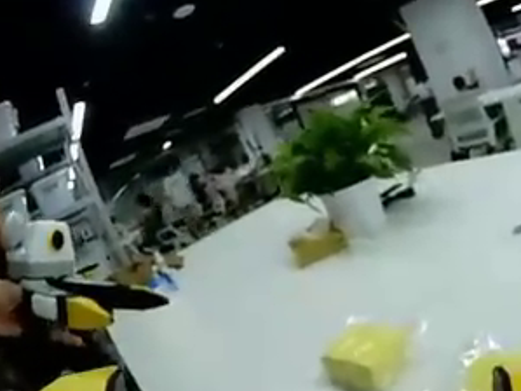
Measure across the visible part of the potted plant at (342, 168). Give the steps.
Physical size ≈ 26.7 cm
Edge pixels: (323, 200), (378, 111)
Apparent size = sqrt((378 - 323)^2 + (200 - 111)^2) = 105 px
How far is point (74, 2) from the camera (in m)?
2.253
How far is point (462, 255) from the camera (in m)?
0.594
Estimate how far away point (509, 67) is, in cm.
470.0
